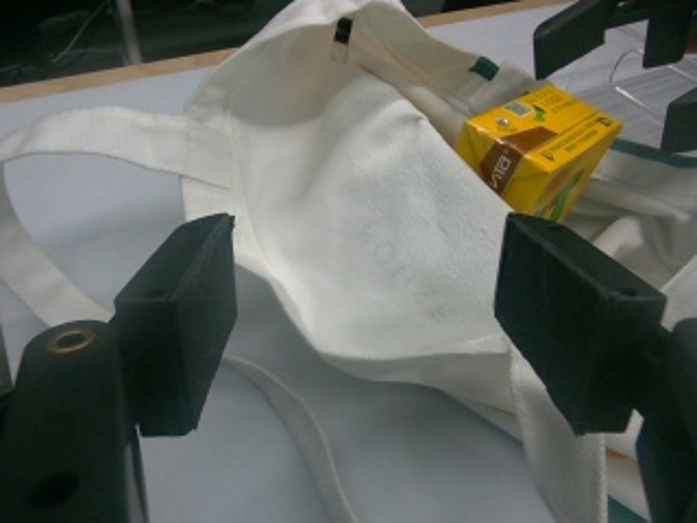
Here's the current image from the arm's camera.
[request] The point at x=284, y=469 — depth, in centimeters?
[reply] 19.3
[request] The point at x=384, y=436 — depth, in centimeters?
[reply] 20.7
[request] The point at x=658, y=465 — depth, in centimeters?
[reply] 7.3
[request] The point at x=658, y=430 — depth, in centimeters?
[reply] 7.3
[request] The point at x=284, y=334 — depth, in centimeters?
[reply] 23.6
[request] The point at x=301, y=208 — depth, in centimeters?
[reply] 21.7
